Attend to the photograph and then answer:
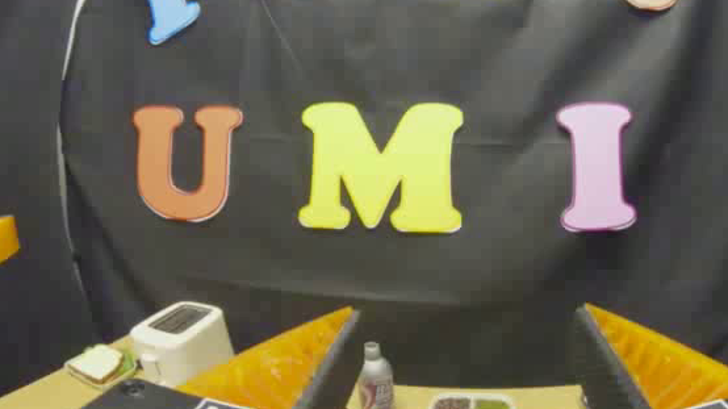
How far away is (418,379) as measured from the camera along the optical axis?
3.014 ft

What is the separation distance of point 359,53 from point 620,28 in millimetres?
565

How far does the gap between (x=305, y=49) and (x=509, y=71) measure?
0.441m

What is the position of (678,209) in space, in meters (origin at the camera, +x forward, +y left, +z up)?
(0.702, -0.640, -0.033)

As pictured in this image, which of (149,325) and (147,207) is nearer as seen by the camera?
(149,325)

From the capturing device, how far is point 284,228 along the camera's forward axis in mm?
917

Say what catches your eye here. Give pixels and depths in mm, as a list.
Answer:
- bottle [373, 382]: 668 mm

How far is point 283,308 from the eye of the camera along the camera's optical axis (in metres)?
0.939

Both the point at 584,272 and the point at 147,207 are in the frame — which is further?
the point at 147,207

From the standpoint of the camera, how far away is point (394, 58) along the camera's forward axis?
2.703 ft

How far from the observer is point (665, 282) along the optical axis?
726 millimetres

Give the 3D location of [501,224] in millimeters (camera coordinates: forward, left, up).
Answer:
(808, -269, -48)

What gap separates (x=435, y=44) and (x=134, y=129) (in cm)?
78.5

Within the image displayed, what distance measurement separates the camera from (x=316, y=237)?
0.906 metres

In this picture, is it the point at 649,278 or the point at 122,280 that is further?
the point at 122,280

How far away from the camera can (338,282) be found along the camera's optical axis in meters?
0.909

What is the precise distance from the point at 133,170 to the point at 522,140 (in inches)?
36.99

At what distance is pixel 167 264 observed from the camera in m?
0.993
